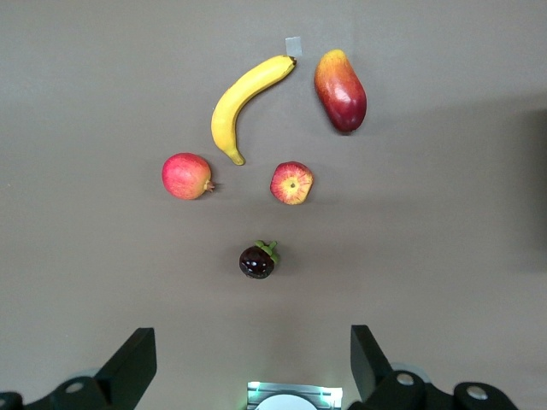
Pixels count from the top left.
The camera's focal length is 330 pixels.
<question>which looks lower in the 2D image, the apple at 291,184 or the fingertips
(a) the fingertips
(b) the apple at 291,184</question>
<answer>a</answer>
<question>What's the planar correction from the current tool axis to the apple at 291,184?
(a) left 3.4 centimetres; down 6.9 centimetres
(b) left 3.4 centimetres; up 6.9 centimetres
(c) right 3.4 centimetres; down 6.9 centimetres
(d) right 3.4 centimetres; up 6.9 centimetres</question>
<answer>d</answer>
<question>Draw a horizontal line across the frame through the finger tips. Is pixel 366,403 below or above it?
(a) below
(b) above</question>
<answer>a</answer>
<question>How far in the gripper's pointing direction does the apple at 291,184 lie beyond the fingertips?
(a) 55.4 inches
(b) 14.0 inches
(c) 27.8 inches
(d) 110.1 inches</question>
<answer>b</answer>
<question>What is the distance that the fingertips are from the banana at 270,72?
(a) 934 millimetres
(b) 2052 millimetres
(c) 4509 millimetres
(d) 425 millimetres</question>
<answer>d</answer>
